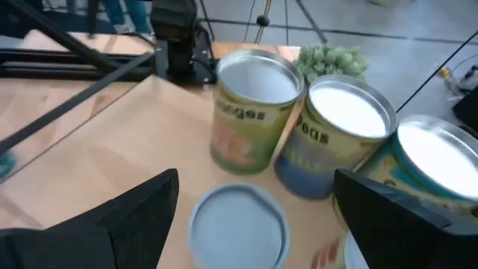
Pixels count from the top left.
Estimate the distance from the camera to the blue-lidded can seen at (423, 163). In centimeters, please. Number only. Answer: 15.2
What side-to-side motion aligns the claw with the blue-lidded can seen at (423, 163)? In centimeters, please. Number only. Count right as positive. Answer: +10.8
